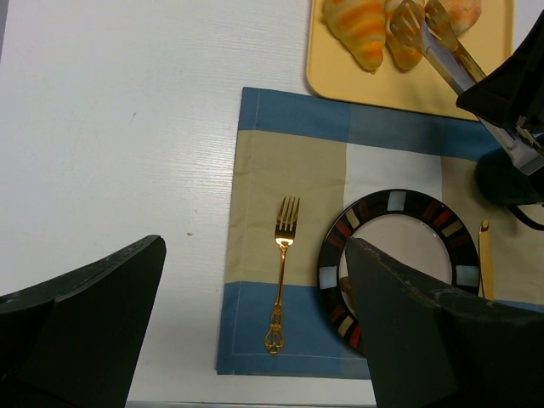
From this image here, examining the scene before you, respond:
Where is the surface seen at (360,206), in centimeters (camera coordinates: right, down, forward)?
(12.3, 0.0, 43.2)

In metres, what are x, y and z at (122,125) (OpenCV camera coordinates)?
(-0.183, -0.105, 0.426)

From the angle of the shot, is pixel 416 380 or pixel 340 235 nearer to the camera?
pixel 416 380

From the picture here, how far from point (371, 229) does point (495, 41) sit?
35.3cm

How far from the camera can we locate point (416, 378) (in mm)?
80

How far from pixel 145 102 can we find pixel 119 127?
0.046 metres

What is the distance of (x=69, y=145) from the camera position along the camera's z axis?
416mm

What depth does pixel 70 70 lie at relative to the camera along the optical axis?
1.389 feet

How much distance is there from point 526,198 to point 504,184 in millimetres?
30

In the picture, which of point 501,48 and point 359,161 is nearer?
point 359,161

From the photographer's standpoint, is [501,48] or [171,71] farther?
[501,48]

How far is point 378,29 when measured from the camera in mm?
439

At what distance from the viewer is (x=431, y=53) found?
1.244 feet

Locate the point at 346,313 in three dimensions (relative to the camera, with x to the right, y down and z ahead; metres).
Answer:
(0.103, 0.135, 0.425)

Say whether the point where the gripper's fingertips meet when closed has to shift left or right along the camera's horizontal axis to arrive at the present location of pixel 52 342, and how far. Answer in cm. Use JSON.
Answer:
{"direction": "left", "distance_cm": 4.3}

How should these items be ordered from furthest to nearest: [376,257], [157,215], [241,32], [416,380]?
1. [241,32]
2. [157,215]
3. [376,257]
4. [416,380]

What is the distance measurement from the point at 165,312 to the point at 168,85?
0.292 metres

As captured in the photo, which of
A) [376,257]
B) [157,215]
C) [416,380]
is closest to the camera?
[416,380]

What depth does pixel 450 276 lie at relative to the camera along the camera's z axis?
45.0 centimetres

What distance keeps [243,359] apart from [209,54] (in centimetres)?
40.1

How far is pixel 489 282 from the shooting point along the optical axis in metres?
0.468

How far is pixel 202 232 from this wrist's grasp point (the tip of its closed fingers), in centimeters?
28.8

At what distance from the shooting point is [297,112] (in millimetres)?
448

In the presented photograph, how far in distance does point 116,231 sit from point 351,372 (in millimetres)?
354

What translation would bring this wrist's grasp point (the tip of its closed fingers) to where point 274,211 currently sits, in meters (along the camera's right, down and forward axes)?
(0.017, -0.012, 0.287)

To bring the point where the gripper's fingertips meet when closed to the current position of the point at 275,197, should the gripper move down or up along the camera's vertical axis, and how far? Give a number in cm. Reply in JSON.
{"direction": "up", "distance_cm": 2.9}

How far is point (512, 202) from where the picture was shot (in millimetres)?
446
